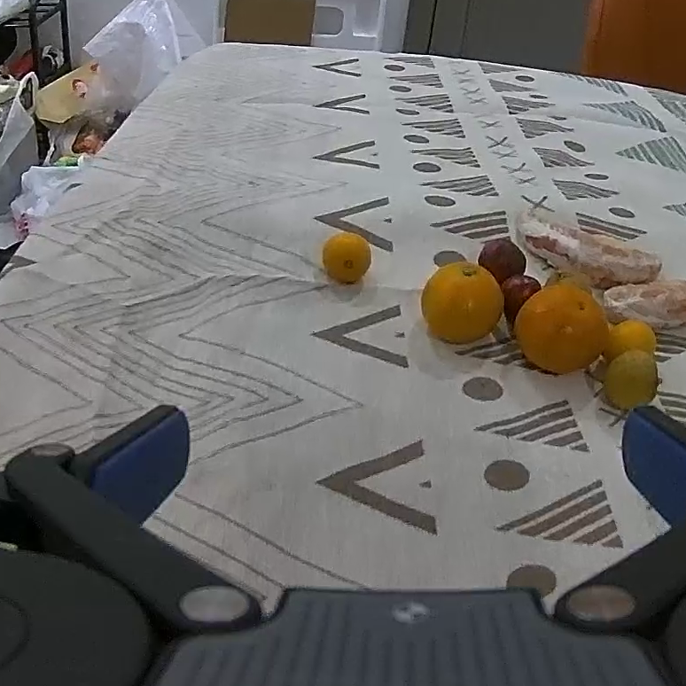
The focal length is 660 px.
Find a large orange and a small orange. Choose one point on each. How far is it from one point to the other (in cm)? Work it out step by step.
Large orange: at (560, 329), depth ~ 28.7 cm
Small orange: at (462, 300), depth ~ 29.9 cm
Difference across the image ~ 4.5 cm
Depth difference = 29.9 - 28.7 = 1.2 cm
Total distance = sqrt(difference across the image**2 + depth difference**2) = sqrt(4.5**2 + 1.2**2) = 4.7 cm
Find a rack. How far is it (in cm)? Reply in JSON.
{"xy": [49, 4], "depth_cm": 157.4}
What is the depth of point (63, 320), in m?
0.281
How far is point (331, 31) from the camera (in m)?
1.737
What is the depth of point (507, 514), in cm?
23.4
